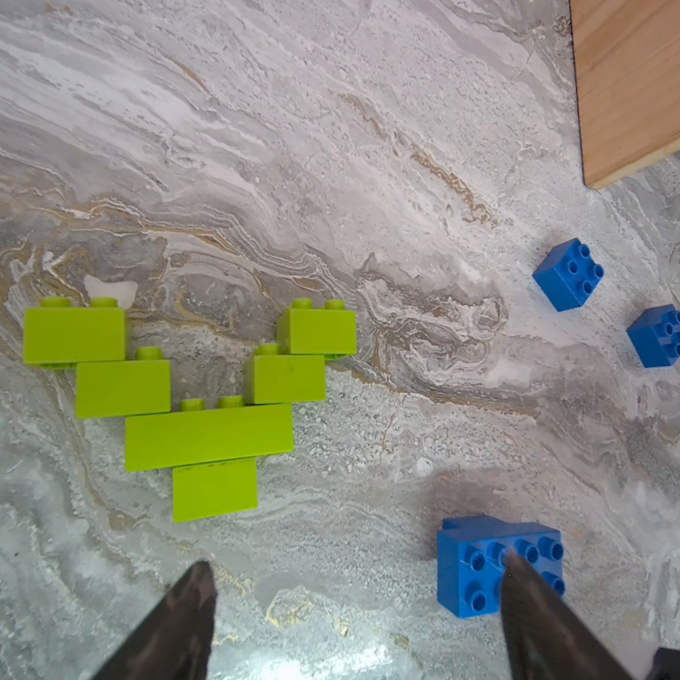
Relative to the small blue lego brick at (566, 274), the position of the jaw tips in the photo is lower.
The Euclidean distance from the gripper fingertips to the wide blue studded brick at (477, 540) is 130 mm.
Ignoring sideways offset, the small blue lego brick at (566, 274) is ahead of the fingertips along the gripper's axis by 197 mm.
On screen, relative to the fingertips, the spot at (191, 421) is higher.
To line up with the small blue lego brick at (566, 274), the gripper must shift right.
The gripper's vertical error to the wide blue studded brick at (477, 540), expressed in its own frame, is 86 mm down.
